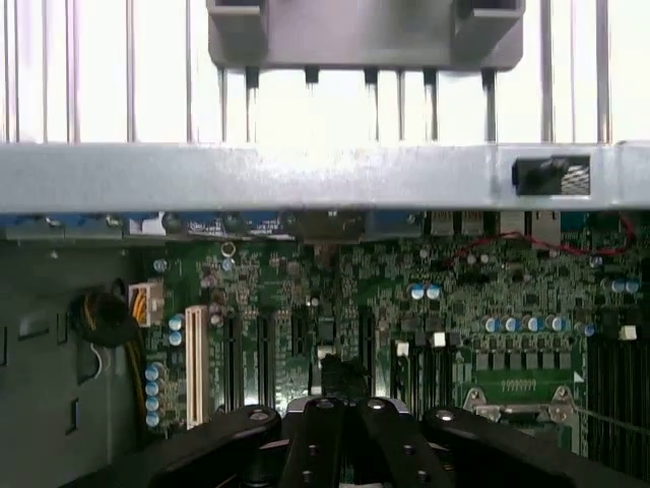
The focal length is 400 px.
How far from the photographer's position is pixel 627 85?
271 mm

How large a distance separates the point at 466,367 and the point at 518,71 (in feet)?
0.657

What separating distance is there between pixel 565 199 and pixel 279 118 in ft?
0.671

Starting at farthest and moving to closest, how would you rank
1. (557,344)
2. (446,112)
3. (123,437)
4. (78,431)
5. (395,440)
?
(446,112), (557,344), (123,437), (78,431), (395,440)

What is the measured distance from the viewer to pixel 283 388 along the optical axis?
9.60 inches

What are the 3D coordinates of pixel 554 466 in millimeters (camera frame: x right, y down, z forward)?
(46, 43, 79)

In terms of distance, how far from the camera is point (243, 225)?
13.6cm

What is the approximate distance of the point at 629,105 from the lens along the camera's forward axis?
271 mm

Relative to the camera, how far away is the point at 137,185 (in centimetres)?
9.5

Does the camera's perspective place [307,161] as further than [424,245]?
No

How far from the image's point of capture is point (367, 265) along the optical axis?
0.807 feet

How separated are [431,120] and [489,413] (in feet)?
0.628

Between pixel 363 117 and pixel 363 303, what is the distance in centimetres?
12.3

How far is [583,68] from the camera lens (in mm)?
271

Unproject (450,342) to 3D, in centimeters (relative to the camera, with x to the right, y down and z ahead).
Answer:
(7.2, 5.3, 22.8)

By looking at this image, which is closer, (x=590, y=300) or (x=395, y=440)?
(x=395, y=440)

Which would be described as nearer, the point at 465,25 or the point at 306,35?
the point at 465,25

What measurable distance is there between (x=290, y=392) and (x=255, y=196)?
0.589ft

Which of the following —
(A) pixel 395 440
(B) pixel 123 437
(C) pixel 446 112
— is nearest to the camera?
(A) pixel 395 440

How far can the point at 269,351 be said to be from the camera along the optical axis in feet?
0.800

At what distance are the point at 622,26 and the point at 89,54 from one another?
363 millimetres

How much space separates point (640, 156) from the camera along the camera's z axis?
98mm

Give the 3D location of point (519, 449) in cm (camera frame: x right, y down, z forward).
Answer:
(4.2, 4.4, 8.6)
